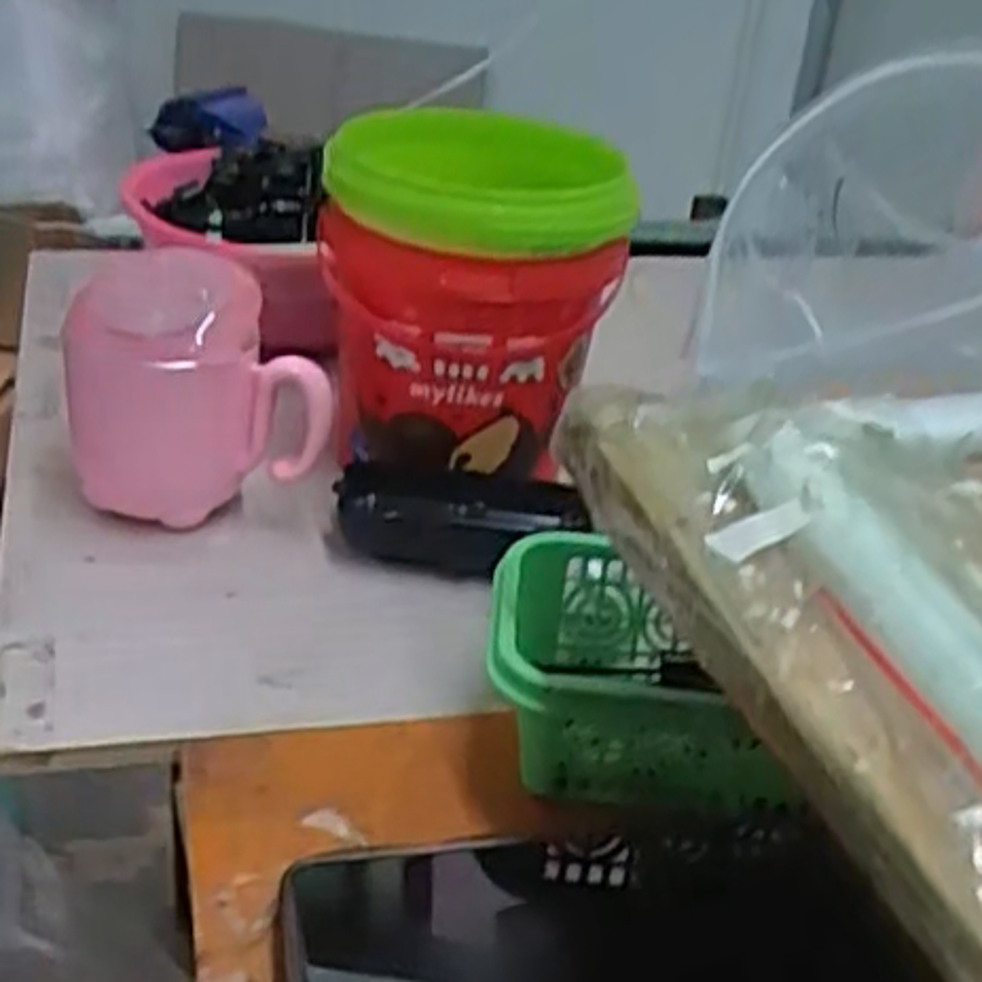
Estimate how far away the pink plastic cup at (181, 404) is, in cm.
55.4
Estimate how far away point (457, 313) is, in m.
0.53
